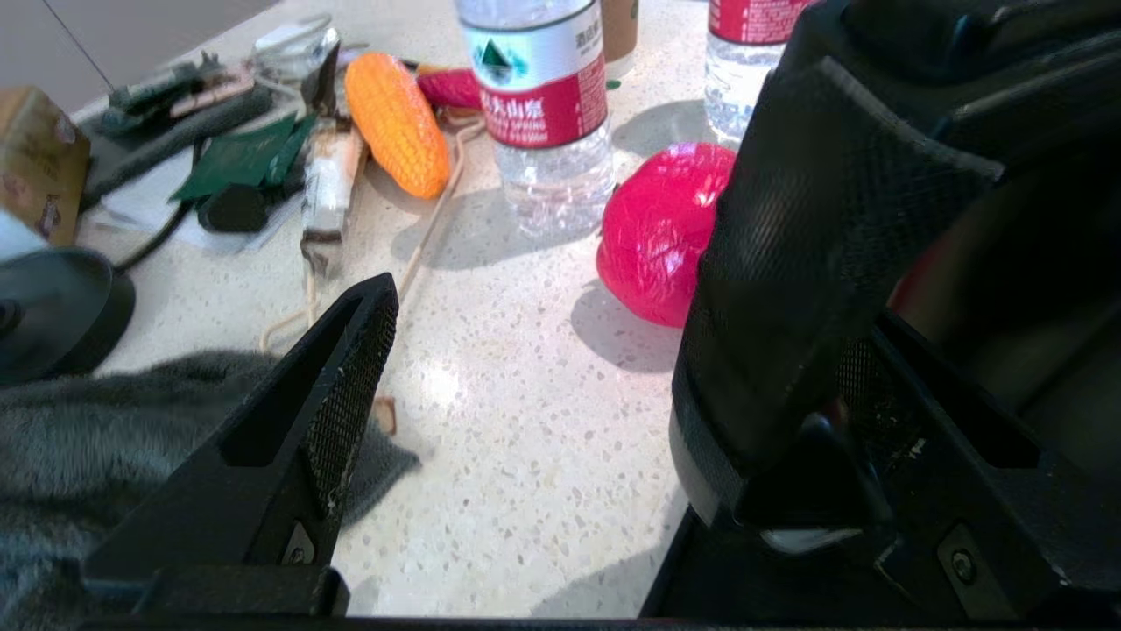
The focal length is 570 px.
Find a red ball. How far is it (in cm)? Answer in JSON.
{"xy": [660, 233], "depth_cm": 22.2}
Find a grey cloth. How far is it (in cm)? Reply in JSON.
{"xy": [104, 420], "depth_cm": 21.9}
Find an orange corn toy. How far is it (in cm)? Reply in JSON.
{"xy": [397, 123], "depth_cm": 35.2}
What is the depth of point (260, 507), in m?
0.071
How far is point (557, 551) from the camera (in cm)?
21.1
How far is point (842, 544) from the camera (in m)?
0.189
